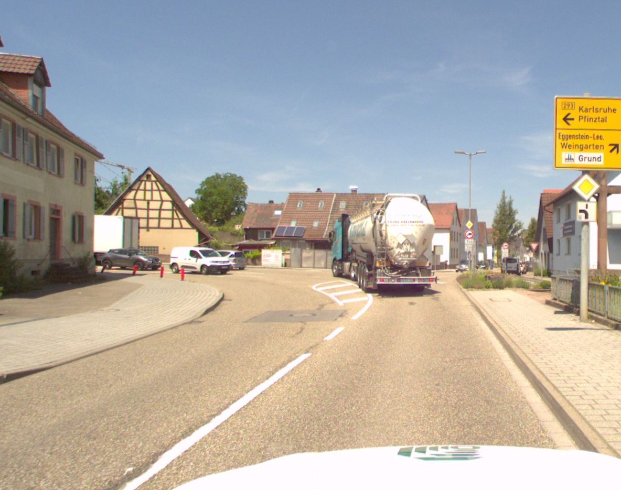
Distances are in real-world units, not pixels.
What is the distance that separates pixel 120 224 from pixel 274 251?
12403mm

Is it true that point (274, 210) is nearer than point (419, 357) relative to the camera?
No

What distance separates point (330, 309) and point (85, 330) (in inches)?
244

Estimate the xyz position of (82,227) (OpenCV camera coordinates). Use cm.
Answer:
(-1197, -92, 3201)

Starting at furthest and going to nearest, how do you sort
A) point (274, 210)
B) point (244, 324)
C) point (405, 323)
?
point (274, 210), point (244, 324), point (405, 323)

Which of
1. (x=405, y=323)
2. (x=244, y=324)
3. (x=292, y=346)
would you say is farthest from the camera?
(x=244, y=324)

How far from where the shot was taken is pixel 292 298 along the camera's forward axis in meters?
19.5

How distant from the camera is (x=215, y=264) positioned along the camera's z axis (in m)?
36.0

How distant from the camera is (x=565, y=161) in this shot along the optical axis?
958 cm

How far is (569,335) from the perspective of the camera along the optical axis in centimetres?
790

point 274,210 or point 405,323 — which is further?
point 274,210

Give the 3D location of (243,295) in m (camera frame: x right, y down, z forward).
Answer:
(-2.41, 2.01, 21.61)

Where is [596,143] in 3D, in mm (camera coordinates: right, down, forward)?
(5853, -2088, 9427)

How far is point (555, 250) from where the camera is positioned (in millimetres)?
39058

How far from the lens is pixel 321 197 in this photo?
59056 millimetres

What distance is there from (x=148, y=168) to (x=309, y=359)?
152ft

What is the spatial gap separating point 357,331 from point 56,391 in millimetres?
5449

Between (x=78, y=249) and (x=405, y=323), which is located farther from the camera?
(x=78, y=249)

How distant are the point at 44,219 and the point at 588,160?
24681 millimetres

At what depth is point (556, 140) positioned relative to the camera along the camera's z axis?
9619mm

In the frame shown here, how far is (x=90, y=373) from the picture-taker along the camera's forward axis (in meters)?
7.93

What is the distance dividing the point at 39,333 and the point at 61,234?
18870 millimetres

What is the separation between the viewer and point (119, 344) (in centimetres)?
1031
